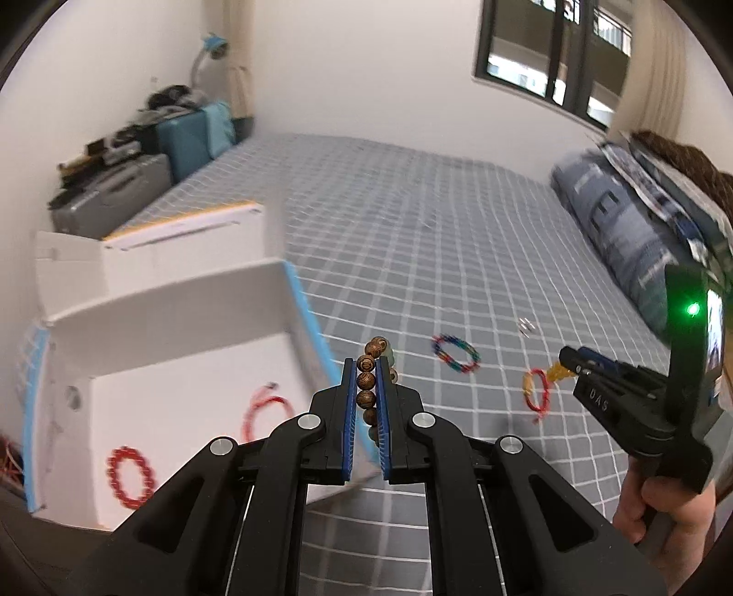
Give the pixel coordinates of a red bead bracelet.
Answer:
[131,477]

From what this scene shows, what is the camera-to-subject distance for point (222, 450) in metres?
0.063

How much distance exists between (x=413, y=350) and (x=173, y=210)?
72.4 centimetres

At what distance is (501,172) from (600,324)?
0.798m

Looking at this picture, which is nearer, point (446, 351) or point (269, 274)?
point (269, 274)

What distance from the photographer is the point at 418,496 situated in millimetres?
230

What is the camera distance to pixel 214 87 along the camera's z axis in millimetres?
837

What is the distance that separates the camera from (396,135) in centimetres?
104.0

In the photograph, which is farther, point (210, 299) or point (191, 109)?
point (191, 109)

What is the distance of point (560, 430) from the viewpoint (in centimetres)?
28.4

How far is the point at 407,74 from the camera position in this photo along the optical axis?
85.2cm

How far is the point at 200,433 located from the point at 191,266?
30.8 cm

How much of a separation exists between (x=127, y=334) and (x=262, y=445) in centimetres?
30.6

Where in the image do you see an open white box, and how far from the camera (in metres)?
(193, 330), 0.292 metres

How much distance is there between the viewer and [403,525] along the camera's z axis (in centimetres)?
20.5

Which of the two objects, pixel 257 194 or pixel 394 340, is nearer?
pixel 394 340

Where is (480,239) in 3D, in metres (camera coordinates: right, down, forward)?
(0.296, -0.158, 0.668)

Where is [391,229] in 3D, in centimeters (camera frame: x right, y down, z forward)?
(6.1, -16.7, 64.0)

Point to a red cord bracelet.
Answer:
[266,408]

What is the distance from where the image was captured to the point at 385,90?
3.004ft

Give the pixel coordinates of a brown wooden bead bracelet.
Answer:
[367,381]
